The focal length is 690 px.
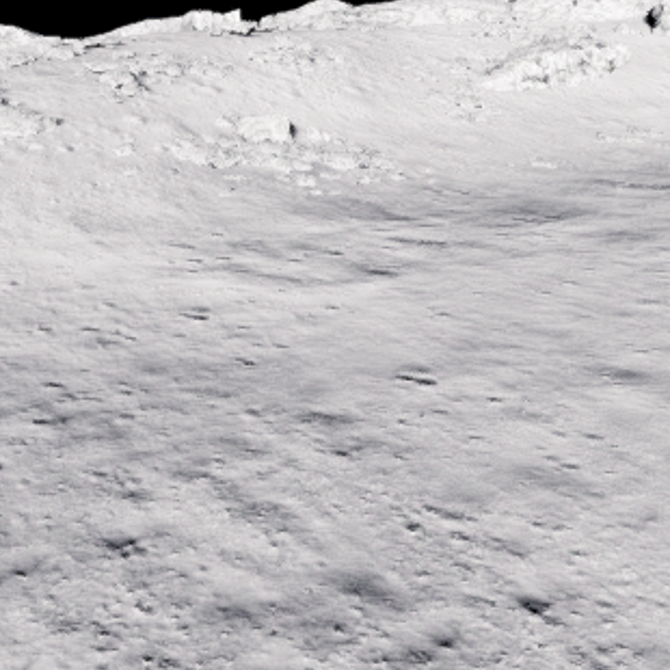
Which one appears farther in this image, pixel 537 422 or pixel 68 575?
pixel 537 422

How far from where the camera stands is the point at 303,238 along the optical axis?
79.6ft

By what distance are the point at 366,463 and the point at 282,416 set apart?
2168 mm

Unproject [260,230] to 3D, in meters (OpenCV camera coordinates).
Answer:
(-2.77, -3.90, 24.97)

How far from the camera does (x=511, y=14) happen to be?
57424 mm

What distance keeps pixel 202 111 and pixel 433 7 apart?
109 ft

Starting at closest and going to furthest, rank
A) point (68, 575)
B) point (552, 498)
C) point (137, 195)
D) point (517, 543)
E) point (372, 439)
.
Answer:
1. point (68, 575)
2. point (517, 543)
3. point (552, 498)
4. point (372, 439)
5. point (137, 195)

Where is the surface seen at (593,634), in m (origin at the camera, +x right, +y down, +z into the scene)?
(3.16, 3.65, 9.03)

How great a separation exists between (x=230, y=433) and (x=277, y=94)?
3032 centimetres

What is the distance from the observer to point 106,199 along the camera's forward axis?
26.2m

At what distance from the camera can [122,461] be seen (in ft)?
39.9

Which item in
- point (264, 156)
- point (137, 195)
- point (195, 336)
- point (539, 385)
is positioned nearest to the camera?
point (539, 385)

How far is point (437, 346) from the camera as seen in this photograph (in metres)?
16.2

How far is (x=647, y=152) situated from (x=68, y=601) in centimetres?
3633

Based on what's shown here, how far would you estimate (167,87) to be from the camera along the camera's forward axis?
37.3m

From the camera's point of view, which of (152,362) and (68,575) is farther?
(152,362)

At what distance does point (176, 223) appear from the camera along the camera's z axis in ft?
82.7

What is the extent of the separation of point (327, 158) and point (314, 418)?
2089 centimetres

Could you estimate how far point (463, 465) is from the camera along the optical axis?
476 inches

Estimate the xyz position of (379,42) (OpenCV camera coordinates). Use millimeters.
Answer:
(3201, -21695, 49715)

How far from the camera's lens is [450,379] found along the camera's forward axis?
14814 millimetres

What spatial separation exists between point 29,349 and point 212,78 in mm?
27165

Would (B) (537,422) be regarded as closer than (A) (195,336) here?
Yes
